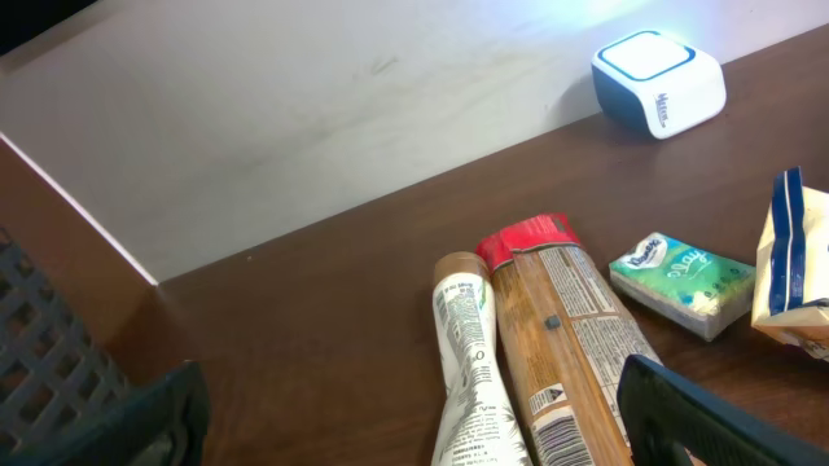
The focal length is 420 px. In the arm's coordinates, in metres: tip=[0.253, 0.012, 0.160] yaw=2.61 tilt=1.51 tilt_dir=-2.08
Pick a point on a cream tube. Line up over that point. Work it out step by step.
Cream tube: at (479, 434)
Where the gripper would land: below the image
Error right in the image ≈ -0.015 m
Error up in the image ≈ 0.071 m
Image right, in the arm's axes = (cos(yaw), sin(yaw)) = (cos(2.61), sin(2.61)) = (-0.862, 0.507)
Image up, in the arm's axes = (-sin(yaw), cos(yaw)) = (-0.507, -0.862)
Move = error right · image right + error up · image up = -0.015 · (-0.862, 0.507) + 0.071 · (-0.507, -0.862) = (-0.023, -0.069) m
Target = tip + move = (0.253, 0.012) + (-0.023, -0.069) = (0.230, -0.057) m
Distance to move = √((-0.023)² + (-0.069)²) = 0.073 m
Lined up to begin with (within 0.02 m)? 0.073 ≥ 0.02, so no
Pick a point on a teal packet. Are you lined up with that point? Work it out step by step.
Teal packet: at (687, 282)
Where the gripper would land: below the image
Error right in the image ≈ 0.125 m
Error up in the image ≈ 0.142 m
Image right, in the arm's axes = (cos(yaw), sin(yaw)) = (cos(2.61), sin(2.61)) = (-0.862, 0.507)
Image up, in the arm's axes = (-sin(yaw), cos(yaw)) = (-0.507, -0.862)
Move = error right · image right + error up · image up = 0.125 · (-0.862, 0.507) + 0.142 · (-0.507, -0.862) = (-0.180, -0.059) m
Target = tip + move = (0.253, 0.012) + (-0.180, -0.059) = (0.073, -0.047) m
Distance to move = √((-0.180)² + (-0.059)²) = 0.189 m
Lined up (within 0.02 m)? 0.189 ≥ 0.02, so no
